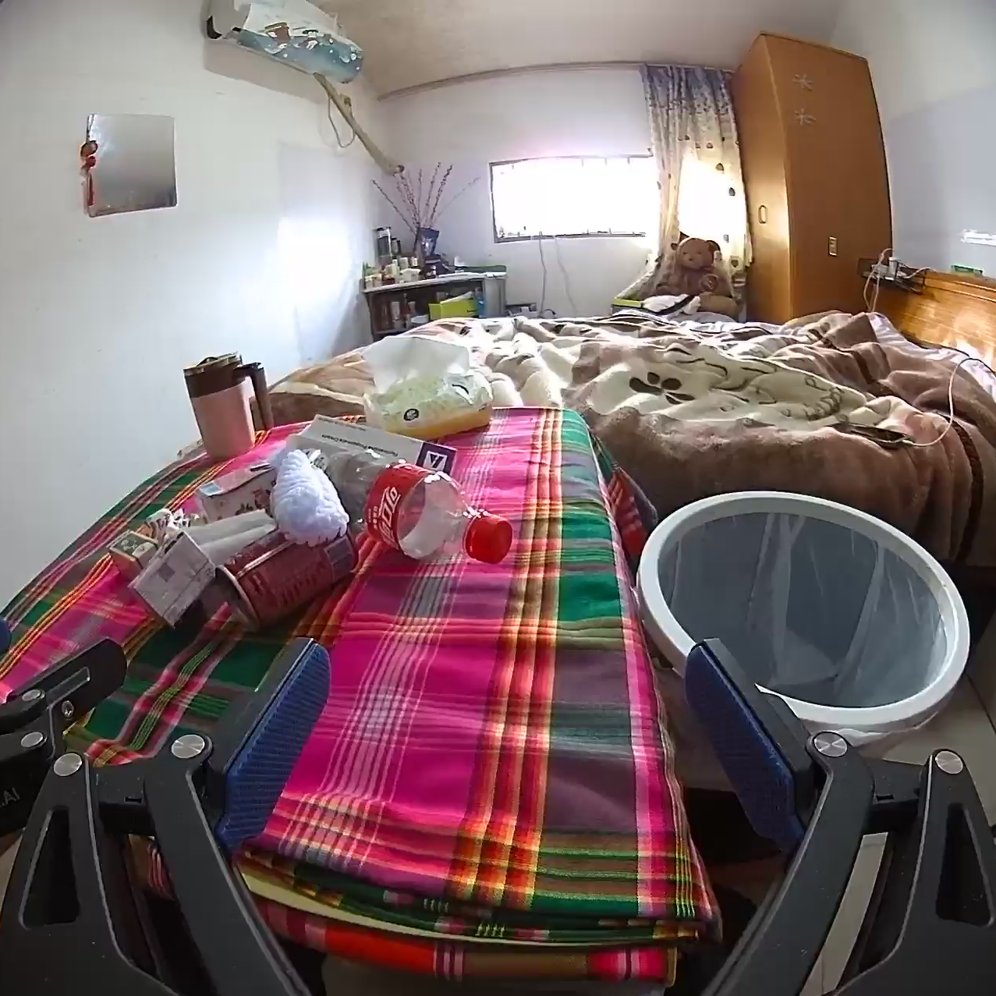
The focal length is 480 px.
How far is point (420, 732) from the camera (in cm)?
19.6
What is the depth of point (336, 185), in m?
1.943
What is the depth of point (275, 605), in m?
0.257
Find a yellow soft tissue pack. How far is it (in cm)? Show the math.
Pixel: (429, 392)
Edges: (374, 390), (490, 385)
Size in the image = sqrt((490 - 374)^2 + (390 - 385)^2) = 116 px
Real size ≈ 13.4 cm
Distance = focal length * real size / size in the image = 480 * 13.4 / 116 = 55.4 cm
